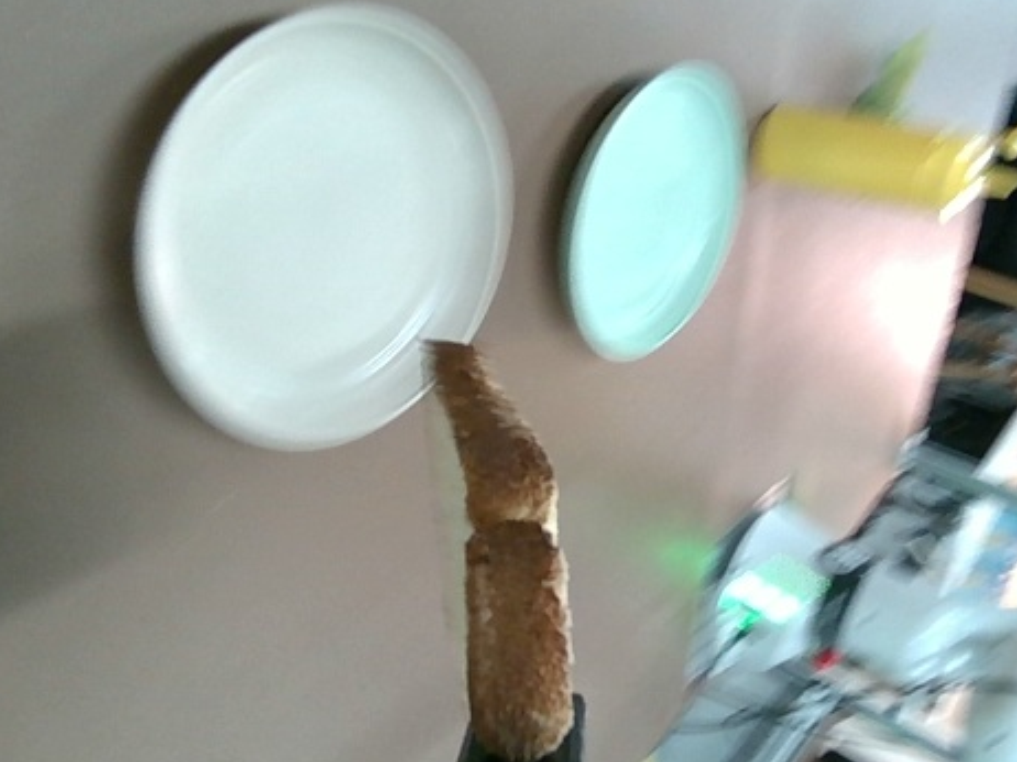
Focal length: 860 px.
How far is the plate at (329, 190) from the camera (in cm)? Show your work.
Real span ≈ 20.5 cm
Edges: (170, 377), (473, 74)
Span in the image = √((473 - 170)² + (377 - 74)²) = 429 px
Depth = focal length × real span / span in the image = 860 × 20.5 / 429 = 41.1 cm
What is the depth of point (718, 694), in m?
1.151
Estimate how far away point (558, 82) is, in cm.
51.4
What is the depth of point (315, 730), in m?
0.533
